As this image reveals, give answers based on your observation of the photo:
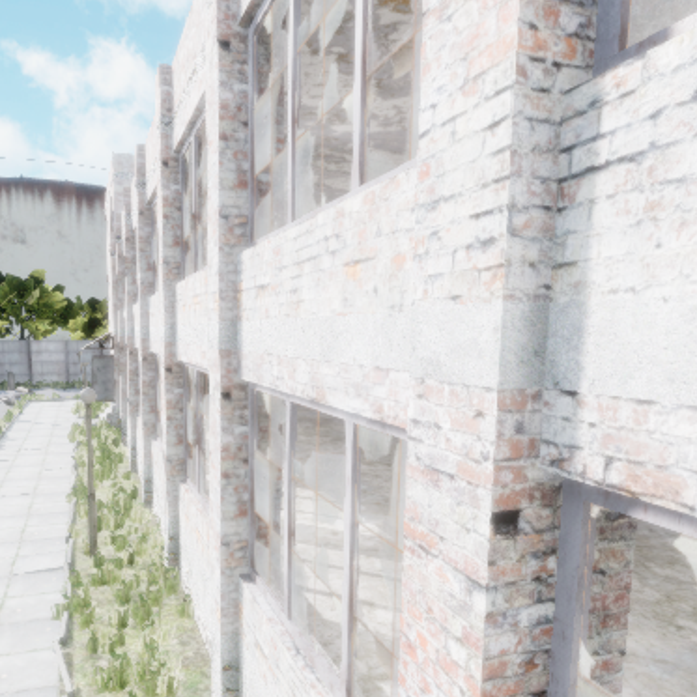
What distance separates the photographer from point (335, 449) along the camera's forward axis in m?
17.4

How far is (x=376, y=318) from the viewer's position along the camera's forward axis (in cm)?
343

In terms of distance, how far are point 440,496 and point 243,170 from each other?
4.78 m

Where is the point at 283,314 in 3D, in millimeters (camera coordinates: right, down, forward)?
(-556, -256, 4938)

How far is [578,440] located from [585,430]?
0.05 metres

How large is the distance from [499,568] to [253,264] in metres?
4.18

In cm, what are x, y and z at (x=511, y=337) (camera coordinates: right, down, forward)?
(55, -3, 217)

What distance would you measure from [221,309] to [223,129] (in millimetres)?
1787

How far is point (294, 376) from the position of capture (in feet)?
15.4

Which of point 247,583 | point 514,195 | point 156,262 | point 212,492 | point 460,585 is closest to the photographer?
point 514,195

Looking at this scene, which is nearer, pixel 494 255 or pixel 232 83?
pixel 494 255

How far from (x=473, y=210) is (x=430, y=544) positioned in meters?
1.35

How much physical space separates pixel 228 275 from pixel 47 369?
48704 mm

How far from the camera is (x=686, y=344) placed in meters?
1.76

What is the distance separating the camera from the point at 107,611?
906 cm

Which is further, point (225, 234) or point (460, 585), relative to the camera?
point (225, 234)

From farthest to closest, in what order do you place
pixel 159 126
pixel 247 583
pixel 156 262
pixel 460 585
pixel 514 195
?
pixel 156 262 > pixel 159 126 > pixel 247 583 > pixel 460 585 > pixel 514 195

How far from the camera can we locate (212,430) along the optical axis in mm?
6638

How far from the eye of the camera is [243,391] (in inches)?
250

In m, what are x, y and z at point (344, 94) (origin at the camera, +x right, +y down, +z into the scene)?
(-0.11, -3.50, 8.87)

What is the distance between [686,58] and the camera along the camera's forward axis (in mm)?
1818

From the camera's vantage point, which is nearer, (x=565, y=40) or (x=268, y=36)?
(x=565, y=40)

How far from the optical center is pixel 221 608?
6300 millimetres
